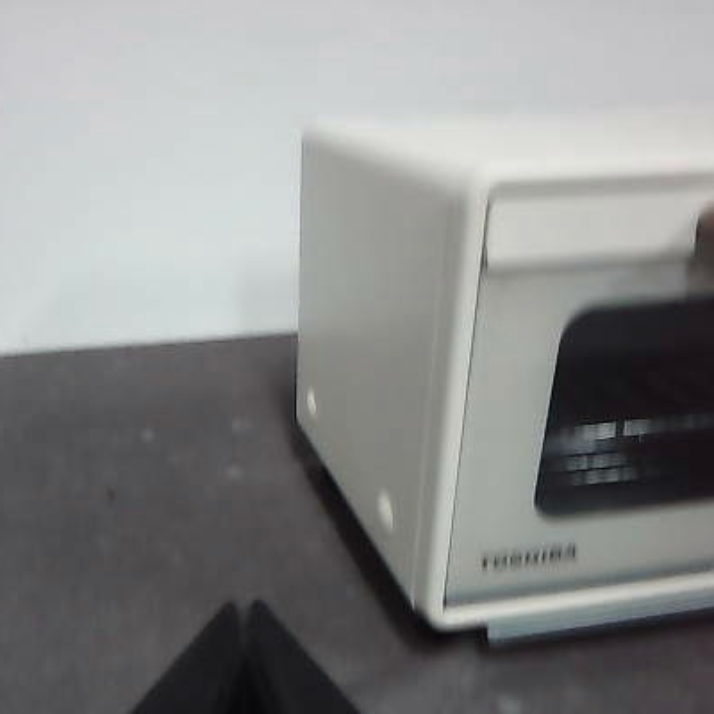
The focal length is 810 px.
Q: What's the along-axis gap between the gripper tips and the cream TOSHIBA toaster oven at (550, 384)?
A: ~0.168 m
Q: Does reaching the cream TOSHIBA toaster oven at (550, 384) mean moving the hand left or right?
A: right
